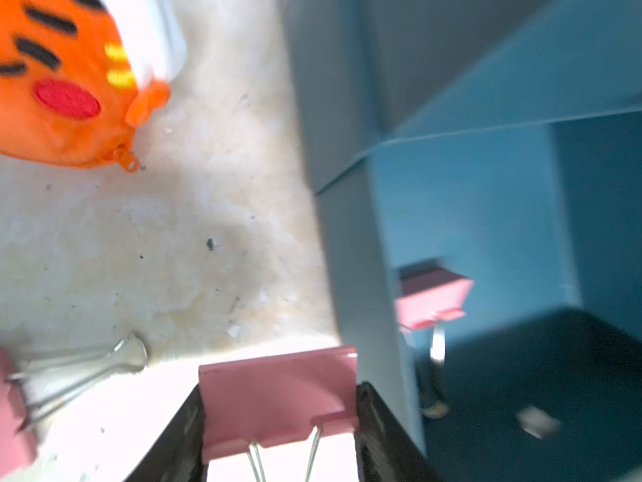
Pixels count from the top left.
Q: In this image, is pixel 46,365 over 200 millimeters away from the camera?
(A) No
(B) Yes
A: (A) No
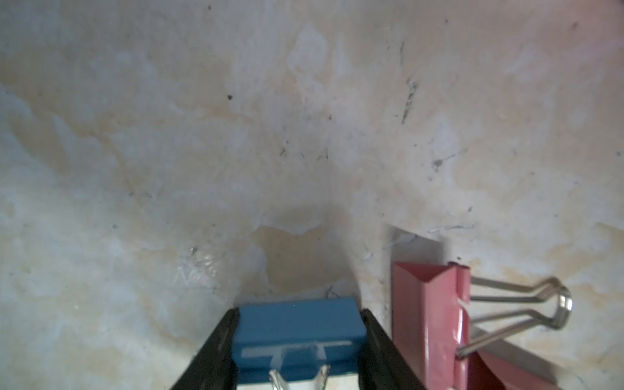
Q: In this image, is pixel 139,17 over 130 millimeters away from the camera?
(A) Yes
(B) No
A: (B) No
